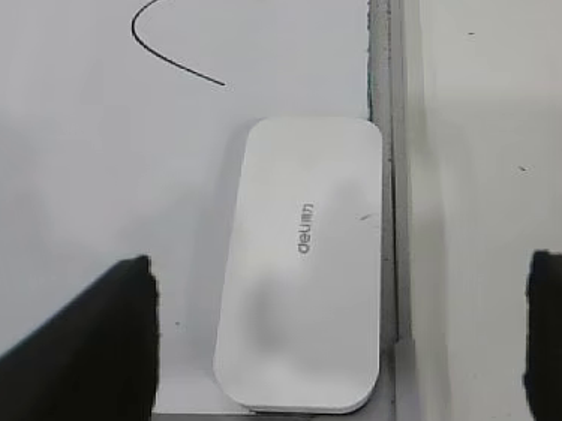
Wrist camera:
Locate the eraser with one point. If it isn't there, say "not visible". <301, 261>
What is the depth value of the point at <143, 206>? 35.2 centimeters.
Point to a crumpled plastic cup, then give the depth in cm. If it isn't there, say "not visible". not visible
